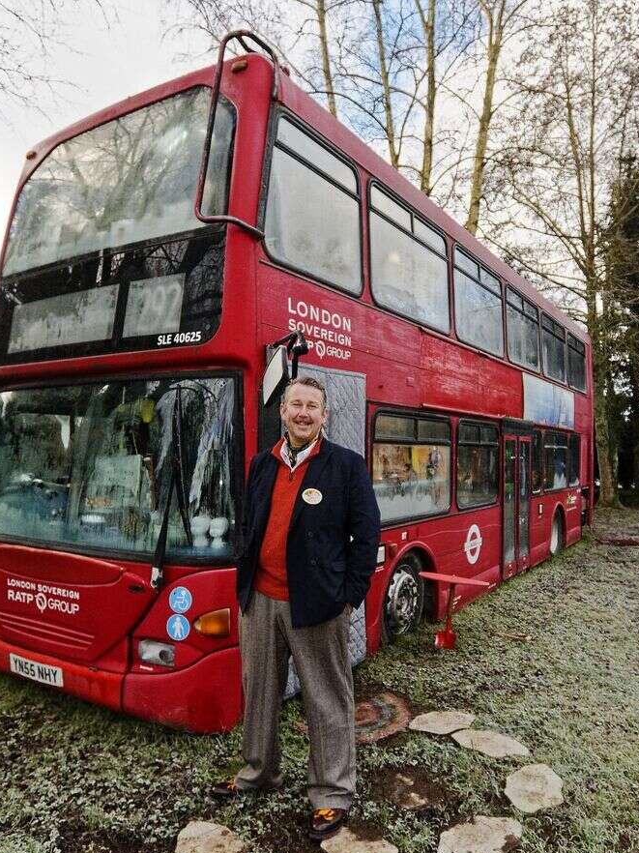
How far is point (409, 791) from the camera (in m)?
2.896
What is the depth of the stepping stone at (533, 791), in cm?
291.2
